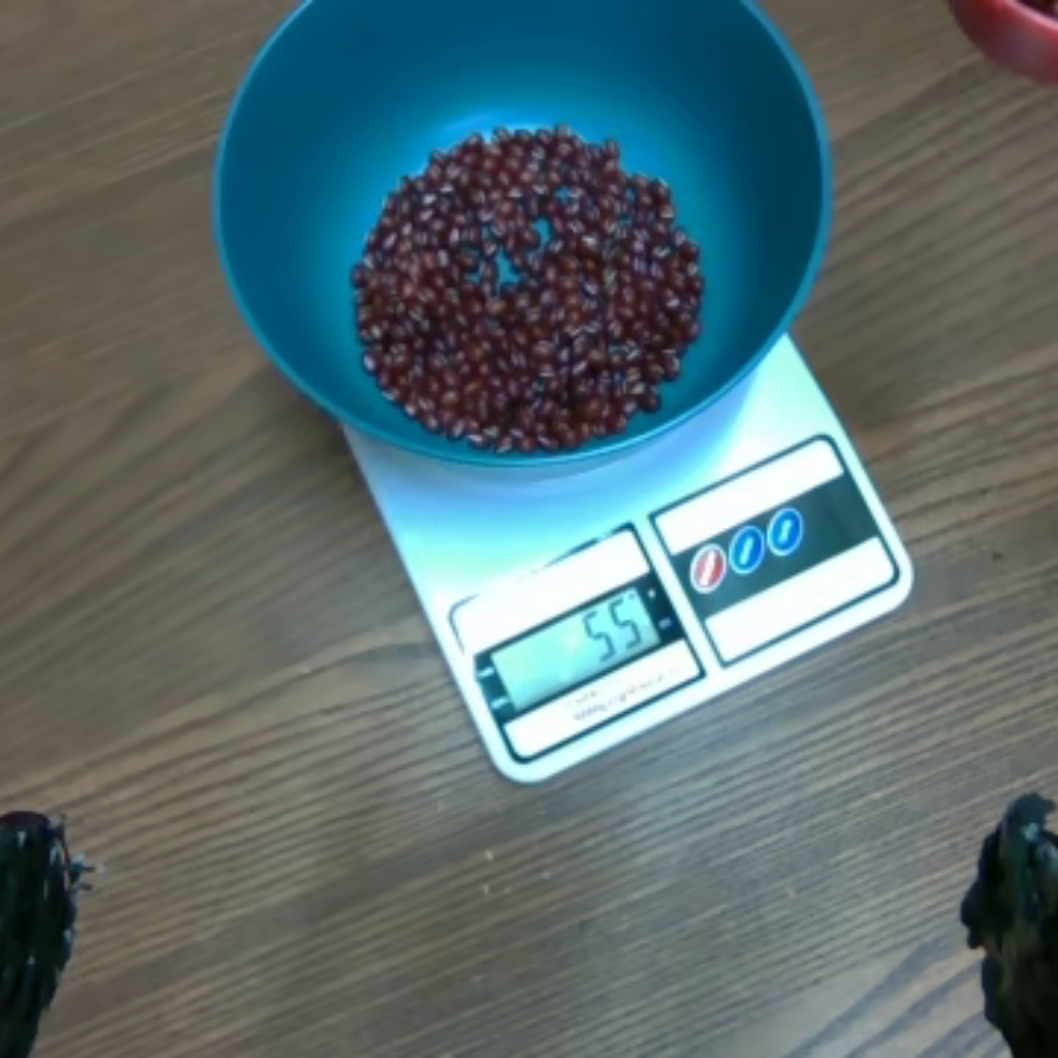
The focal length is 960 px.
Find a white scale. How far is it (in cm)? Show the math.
Position in the image: (633, 577)
Opposite edges: (426, 614), (839, 421)
Apparent size = √((839 - 426)² + (614 - 421)²) = 456 px
Real size ≈ 15.3 cm
Distance = focal length · real size / apparent size = 960 · 15.3 / 456 = 32.2 cm
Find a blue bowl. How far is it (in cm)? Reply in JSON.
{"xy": [386, 74], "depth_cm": 30.5}
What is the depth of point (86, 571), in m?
0.341
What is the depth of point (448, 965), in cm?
30.5
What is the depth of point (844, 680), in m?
0.323
